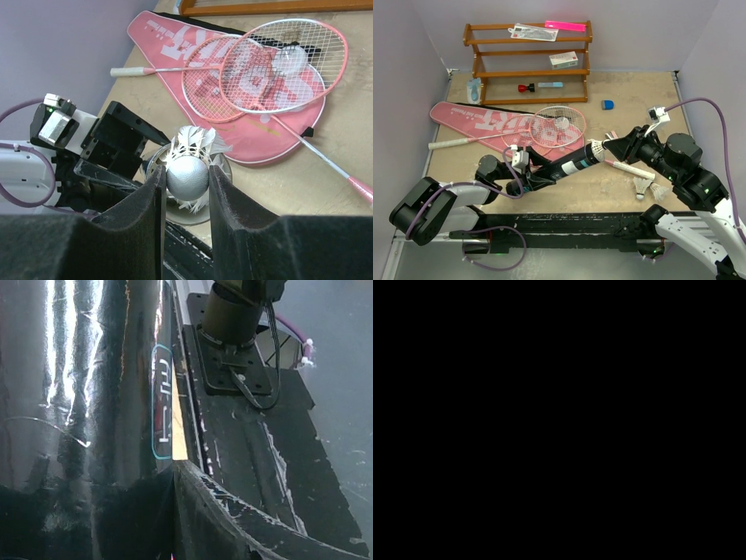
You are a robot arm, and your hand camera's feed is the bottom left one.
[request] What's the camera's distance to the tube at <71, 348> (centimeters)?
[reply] 10.1
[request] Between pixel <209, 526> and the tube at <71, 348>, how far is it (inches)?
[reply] 2.2
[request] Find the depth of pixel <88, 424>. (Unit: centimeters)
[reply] 10.2
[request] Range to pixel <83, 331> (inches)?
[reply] 4.0
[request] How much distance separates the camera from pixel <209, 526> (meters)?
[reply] 0.106
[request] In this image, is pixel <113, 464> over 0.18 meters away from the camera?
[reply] No
